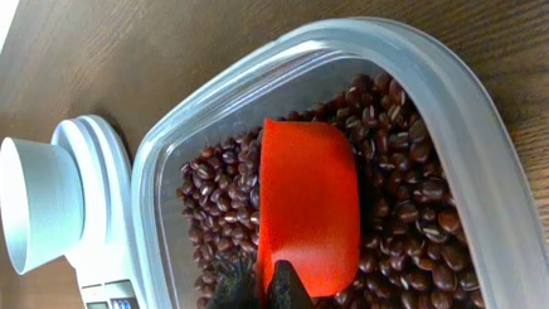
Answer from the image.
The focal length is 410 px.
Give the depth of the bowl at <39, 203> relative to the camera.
About 12.7 in from the camera.
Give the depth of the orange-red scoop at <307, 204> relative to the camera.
About 4.7 in from the camera.
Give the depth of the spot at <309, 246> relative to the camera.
About 4.6 in from the camera.
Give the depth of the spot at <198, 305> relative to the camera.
About 7.6 in from the camera.
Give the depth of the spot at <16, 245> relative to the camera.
About 15.1 in from the camera.
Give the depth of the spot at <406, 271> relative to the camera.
About 5.0 in from the camera.
